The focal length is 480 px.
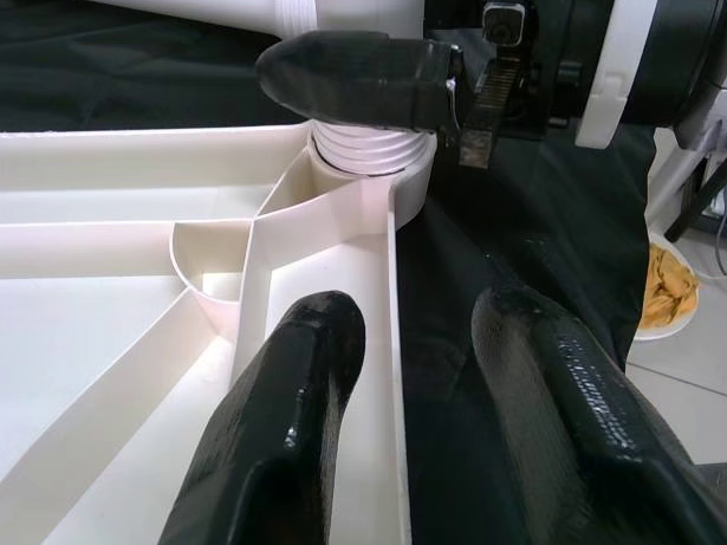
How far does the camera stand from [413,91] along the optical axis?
130 millimetres

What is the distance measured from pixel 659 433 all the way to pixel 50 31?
394 millimetres

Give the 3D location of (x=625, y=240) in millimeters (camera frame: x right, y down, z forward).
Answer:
(116, -14, 208)

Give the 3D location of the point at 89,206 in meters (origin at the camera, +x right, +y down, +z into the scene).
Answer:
(-0.119, -0.029, 0.210)

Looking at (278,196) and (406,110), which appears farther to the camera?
(278,196)

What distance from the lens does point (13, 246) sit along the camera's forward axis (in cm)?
17.9

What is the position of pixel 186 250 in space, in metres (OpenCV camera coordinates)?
(-0.065, -0.008, 0.177)

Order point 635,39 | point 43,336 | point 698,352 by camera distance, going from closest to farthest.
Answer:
1. point 635,39
2. point 43,336
3. point 698,352

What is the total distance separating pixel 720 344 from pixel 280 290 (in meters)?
0.97

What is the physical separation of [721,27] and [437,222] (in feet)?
0.39

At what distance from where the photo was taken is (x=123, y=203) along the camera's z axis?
0.21 metres

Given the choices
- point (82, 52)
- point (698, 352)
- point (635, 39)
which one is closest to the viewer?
point (635, 39)

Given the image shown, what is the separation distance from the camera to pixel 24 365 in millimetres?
167

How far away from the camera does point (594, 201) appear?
0.721 feet

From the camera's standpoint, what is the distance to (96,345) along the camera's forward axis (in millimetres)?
171

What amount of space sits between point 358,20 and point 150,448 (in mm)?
146

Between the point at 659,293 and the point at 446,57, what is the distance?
89.7cm

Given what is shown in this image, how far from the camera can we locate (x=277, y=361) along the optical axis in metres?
0.07

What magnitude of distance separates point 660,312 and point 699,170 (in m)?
0.30

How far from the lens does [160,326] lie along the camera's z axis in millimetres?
151

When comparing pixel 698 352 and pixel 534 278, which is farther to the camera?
pixel 698 352

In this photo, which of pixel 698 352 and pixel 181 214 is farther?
pixel 698 352

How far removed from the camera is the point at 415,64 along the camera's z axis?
12.9 cm
